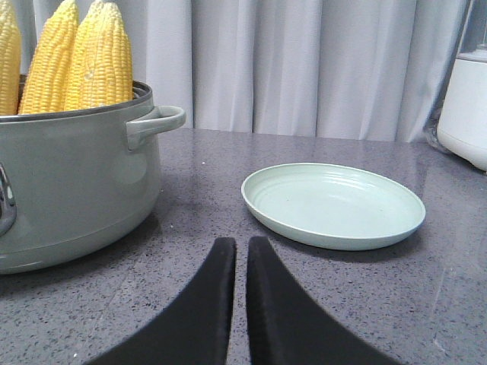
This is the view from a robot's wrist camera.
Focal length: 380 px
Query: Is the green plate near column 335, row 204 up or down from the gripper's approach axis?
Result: down
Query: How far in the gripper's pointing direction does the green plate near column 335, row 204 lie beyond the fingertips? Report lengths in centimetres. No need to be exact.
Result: about 30 centimetres
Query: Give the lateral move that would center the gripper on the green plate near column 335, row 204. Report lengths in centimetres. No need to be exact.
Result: right: 11 centimetres
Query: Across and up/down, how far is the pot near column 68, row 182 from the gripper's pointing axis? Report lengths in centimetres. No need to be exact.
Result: left: 13 centimetres / down: 4 centimetres
